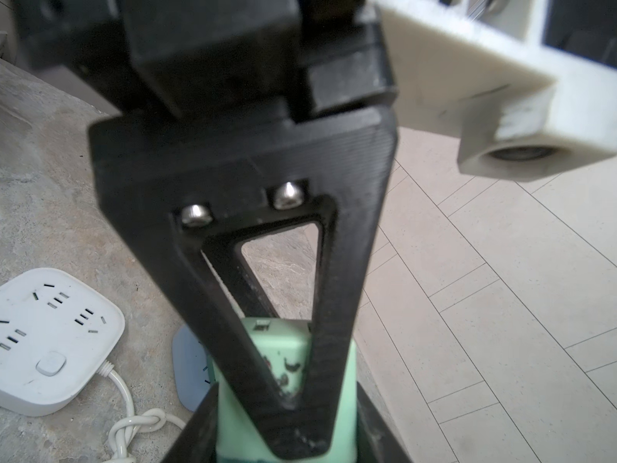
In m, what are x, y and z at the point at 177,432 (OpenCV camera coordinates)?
(-0.134, 0.192, 0.240)

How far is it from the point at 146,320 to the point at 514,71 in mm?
351

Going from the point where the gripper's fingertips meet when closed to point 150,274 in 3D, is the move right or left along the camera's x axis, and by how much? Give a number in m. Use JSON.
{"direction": "left", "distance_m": 0.023}

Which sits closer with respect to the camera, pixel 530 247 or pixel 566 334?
pixel 566 334

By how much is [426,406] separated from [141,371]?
57.6 cm

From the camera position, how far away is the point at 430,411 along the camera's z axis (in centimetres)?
56.4

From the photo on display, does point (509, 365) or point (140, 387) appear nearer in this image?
point (140, 387)

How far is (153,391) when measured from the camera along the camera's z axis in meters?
0.246

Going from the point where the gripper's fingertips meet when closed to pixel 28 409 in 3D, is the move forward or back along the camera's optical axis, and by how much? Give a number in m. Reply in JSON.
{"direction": "forward", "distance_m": 0.072}

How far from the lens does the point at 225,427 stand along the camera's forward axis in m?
0.068

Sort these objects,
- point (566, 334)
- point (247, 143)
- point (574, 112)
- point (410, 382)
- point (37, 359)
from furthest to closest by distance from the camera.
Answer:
point (410, 382)
point (566, 334)
point (37, 359)
point (574, 112)
point (247, 143)

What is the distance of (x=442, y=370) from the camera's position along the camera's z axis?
0.575 meters

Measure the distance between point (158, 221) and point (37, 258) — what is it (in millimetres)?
314

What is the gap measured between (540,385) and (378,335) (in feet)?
0.956

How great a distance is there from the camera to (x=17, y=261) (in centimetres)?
22.3

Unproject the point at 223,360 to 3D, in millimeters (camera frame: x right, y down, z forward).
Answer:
(-21, 29, 59)

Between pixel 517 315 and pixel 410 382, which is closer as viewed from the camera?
pixel 517 315

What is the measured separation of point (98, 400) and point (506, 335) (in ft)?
2.148

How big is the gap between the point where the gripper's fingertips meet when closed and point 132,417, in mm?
199

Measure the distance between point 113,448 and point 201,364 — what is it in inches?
3.91

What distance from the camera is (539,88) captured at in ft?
0.240

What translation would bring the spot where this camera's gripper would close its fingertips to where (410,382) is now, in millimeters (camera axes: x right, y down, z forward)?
(238, 265, 510)

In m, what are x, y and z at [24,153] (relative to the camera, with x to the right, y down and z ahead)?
(-0.359, -0.093, 0.295)

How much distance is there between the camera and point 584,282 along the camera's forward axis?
0.498 metres

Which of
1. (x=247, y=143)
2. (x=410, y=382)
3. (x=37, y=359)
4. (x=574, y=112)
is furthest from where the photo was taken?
(x=410, y=382)

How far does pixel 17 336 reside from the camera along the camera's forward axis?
0.563ft

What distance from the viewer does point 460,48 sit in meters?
0.063
